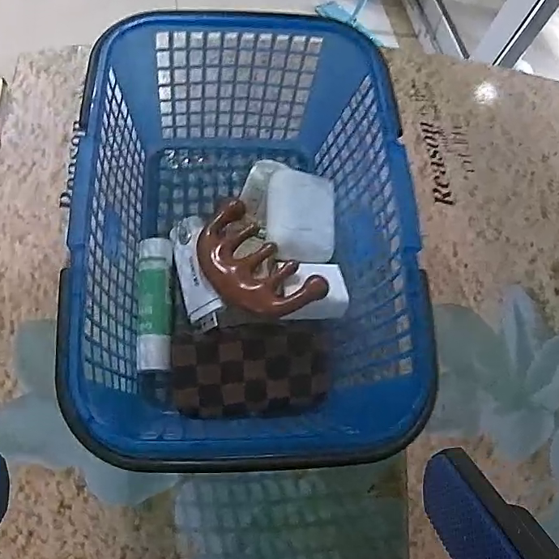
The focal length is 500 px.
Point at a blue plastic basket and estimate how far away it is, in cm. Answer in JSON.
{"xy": [191, 98], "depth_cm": 34.1}
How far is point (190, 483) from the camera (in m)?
0.328
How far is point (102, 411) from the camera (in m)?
0.230
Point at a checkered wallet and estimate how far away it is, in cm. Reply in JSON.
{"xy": [249, 369], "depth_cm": 32.3}
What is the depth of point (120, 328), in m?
0.306
